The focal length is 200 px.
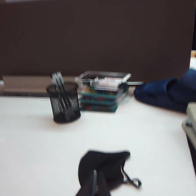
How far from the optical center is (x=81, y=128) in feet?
1.84

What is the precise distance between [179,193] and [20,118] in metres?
0.51

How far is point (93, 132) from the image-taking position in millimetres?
533

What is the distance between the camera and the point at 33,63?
894mm

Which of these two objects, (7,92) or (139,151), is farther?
(7,92)

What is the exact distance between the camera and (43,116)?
2.132 ft

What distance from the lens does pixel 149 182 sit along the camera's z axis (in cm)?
36.0

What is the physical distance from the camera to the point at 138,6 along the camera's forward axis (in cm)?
67.9

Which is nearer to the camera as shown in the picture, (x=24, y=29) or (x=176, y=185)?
(x=176, y=185)

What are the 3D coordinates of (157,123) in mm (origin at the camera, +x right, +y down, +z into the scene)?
(165, 71, 541)

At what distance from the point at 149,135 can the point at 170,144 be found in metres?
0.06

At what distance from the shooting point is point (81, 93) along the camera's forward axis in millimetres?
676

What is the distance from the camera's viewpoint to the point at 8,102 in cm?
78.8

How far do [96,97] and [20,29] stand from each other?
1.489 ft

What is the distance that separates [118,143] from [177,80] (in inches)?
12.40

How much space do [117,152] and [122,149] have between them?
0.02m

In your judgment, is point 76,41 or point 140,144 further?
point 76,41

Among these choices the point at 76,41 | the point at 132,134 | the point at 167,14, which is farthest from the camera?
the point at 76,41

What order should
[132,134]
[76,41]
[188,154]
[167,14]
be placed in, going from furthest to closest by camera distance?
[76,41] > [167,14] > [132,134] > [188,154]

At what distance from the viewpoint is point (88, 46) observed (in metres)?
0.79

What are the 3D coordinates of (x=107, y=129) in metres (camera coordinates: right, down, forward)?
(0.026, 0.086, 0.539)

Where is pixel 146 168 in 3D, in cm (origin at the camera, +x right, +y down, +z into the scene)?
(9.7, 14.2, 39.3)

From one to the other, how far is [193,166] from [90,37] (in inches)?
22.85
